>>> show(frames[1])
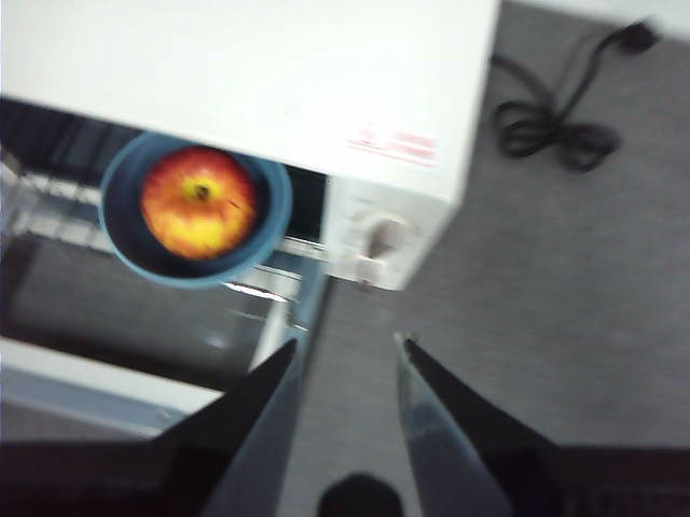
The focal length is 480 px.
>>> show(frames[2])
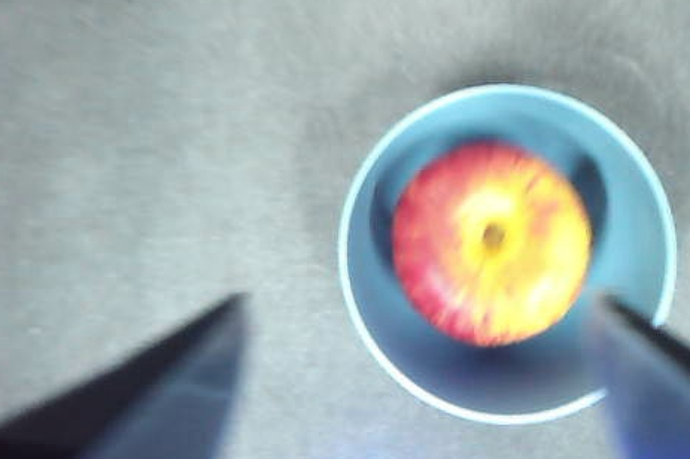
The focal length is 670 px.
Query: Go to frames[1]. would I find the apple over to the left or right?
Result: Left
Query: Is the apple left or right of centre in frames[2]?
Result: Right
